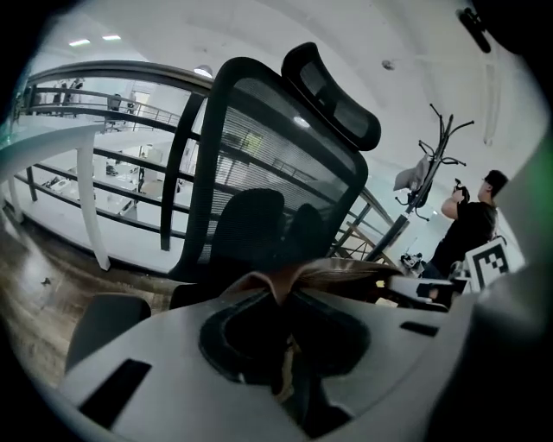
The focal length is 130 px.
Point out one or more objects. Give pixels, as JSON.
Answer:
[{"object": "coat stand", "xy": [435, 163]}, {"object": "person", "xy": [467, 229]}]

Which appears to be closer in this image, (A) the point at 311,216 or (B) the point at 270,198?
(B) the point at 270,198

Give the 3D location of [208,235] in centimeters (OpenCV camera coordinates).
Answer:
(-13.4, 2.8, 23.5)

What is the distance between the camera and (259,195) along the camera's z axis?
26.5 cm

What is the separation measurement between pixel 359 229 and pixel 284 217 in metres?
0.761

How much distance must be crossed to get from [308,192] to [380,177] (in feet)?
13.252

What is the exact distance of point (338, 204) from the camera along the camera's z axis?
1.292ft

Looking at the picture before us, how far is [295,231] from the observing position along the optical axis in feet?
1.138

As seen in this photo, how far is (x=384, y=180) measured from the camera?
2.925 metres

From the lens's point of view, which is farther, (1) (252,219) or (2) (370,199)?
(2) (370,199)

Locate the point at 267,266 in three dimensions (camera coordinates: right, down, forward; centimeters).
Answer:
(-2.9, 12.5, 34.6)

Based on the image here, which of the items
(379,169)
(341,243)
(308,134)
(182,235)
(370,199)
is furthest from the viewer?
(379,169)

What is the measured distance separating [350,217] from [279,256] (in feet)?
3.486

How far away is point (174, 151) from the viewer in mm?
416

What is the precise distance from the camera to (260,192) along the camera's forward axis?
0.866ft

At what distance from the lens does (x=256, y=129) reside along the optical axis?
21.6 cm

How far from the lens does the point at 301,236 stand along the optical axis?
0.367 m

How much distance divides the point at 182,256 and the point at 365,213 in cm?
134.3
